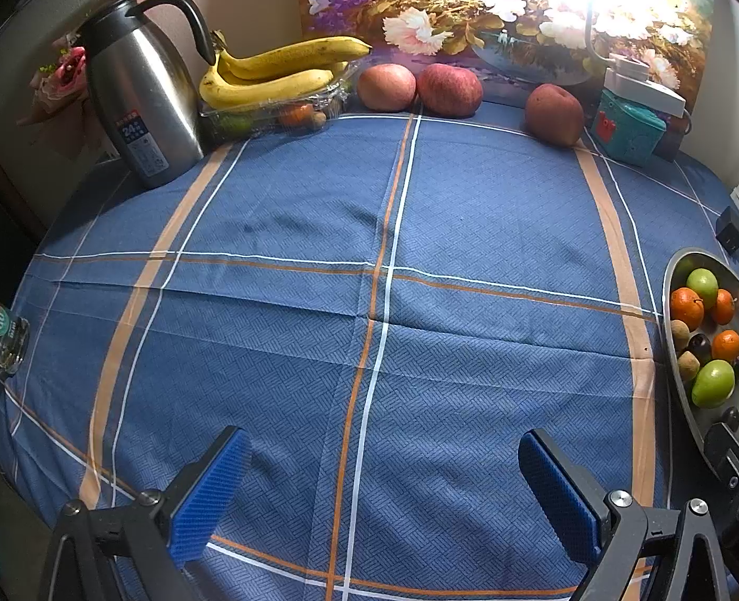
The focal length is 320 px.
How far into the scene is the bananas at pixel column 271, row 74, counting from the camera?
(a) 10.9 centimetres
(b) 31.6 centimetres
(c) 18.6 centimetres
(b) 31.6 centimetres
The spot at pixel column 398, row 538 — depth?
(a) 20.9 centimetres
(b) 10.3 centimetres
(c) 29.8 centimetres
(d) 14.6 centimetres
(d) 14.6 centimetres
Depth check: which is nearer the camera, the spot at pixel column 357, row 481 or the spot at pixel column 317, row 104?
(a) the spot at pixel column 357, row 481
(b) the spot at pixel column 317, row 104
(a) the spot at pixel column 357, row 481
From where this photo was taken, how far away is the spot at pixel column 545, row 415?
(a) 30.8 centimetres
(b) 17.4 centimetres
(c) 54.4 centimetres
(b) 17.4 centimetres
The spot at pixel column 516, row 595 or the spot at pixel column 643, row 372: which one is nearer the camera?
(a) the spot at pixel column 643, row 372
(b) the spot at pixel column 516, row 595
(b) the spot at pixel column 516, row 595
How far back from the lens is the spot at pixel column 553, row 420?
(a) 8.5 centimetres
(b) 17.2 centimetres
(b) 17.2 centimetres
